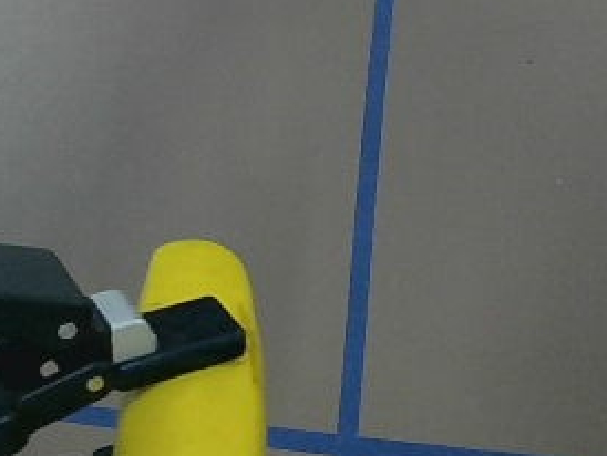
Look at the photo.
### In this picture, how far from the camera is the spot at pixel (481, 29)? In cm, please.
51.1 cm

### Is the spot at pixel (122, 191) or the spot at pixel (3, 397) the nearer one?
the spot at pixel (3, 397)

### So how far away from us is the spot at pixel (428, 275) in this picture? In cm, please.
48.5 cm

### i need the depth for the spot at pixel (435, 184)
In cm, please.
49.7 cm

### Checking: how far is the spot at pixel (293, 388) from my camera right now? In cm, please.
49.3 cm

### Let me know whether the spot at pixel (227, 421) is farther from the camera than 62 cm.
no

